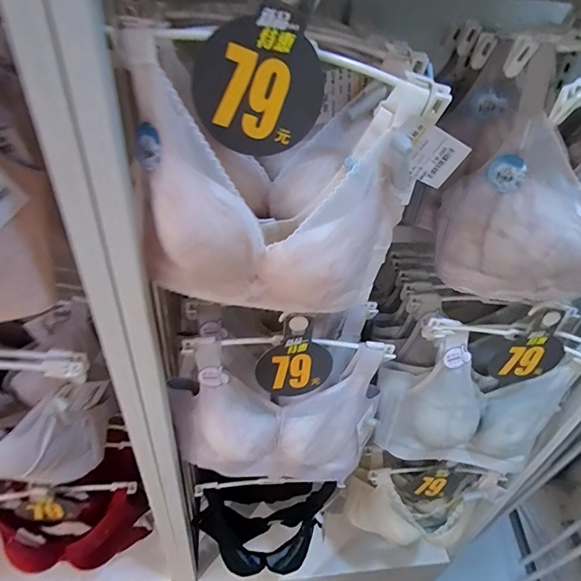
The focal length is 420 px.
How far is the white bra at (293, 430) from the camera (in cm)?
60.9
